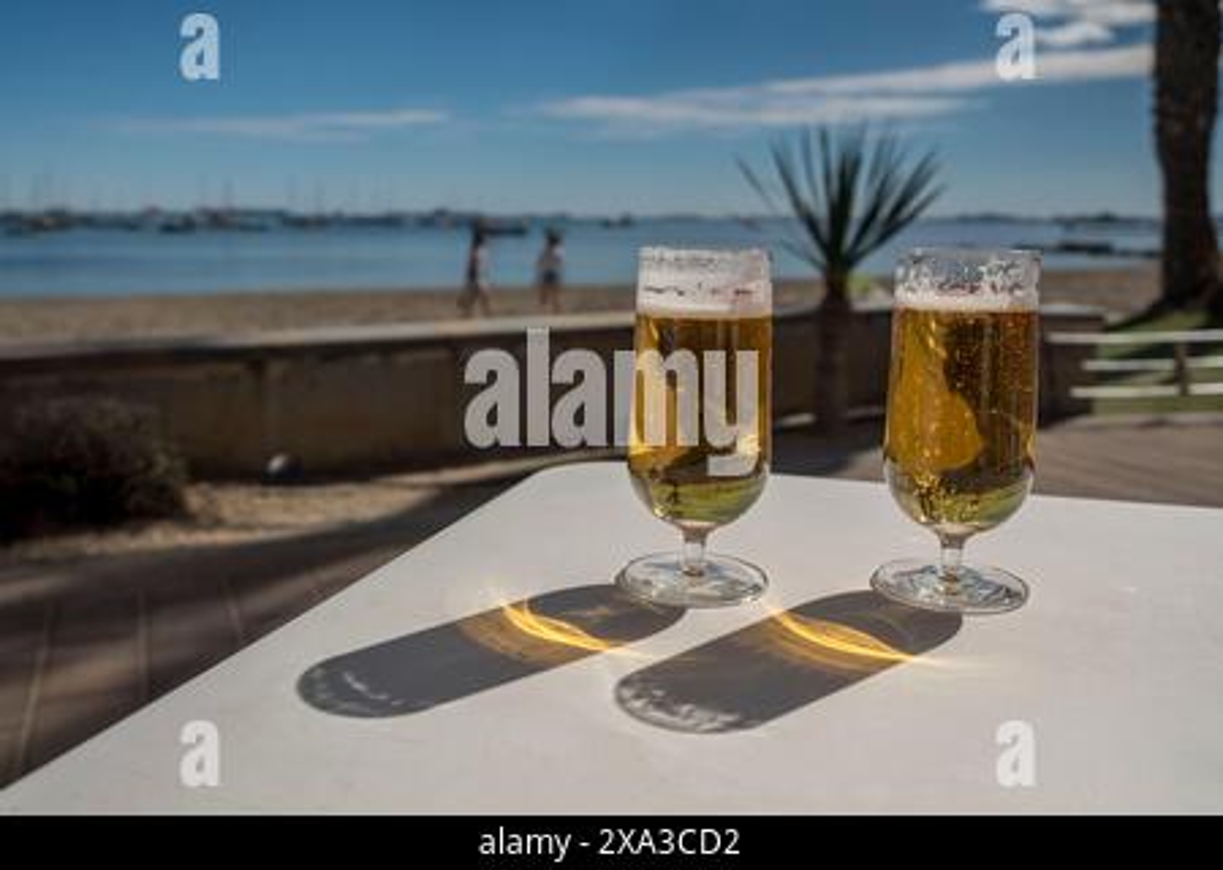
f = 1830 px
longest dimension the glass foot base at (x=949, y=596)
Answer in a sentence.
I make the glass foot base at (x=949, y=596) about 7.2 centimeters.

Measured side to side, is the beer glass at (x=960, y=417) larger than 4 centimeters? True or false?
True

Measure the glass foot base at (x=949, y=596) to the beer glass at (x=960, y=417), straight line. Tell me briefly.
Roughly 8.7 centimeters in a straight line.

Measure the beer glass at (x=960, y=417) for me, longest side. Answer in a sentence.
It comes to about 15.8 centimeters.

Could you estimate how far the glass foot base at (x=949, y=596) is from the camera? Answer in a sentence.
I'd say 83.4 centimeters.

